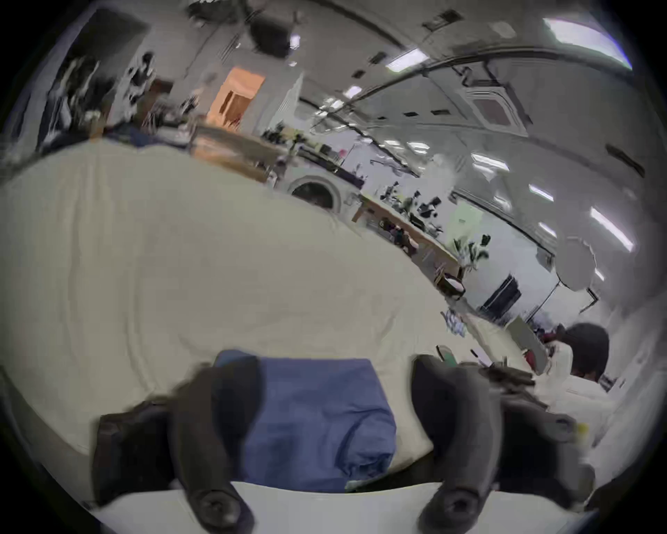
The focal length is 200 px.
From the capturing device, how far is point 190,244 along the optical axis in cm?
30.8

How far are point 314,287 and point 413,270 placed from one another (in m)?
0.838

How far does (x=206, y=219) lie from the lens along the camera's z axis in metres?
0.397

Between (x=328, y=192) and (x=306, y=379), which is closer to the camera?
(x=306, y=379)

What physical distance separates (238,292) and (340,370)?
204 millimetres

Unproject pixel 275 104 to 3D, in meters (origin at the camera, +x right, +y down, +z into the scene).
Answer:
(-1.693, -4.719, 4.274)

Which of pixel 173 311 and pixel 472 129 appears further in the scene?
pixel 472 129

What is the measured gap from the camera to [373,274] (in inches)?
26.88

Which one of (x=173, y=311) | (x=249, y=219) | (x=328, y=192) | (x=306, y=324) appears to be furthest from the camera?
(x=328, y=192)

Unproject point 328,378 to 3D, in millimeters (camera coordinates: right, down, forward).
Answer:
(-8, 158, 254)

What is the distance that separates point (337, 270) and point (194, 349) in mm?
420

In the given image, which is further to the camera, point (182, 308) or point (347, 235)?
point (347, 235)

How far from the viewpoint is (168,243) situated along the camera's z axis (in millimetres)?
272

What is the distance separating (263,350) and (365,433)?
0.589ft

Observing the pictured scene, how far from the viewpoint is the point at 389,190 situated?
251.55 inches

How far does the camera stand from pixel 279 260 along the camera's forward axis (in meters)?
0.442

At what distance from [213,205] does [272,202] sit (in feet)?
0.970

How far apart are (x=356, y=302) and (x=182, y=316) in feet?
1.225

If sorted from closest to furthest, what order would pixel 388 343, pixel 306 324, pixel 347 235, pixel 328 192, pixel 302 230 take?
pixel 306 324, pixel 388 343, pixel 302 230, pixel 347 235, pixel 328 192

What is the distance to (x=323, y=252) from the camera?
1.976 ft

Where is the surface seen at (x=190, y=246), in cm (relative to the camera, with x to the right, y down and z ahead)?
(-26.6, -4.0, 30.5)

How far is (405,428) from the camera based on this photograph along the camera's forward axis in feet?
0.794

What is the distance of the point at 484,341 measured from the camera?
1263 millimetres
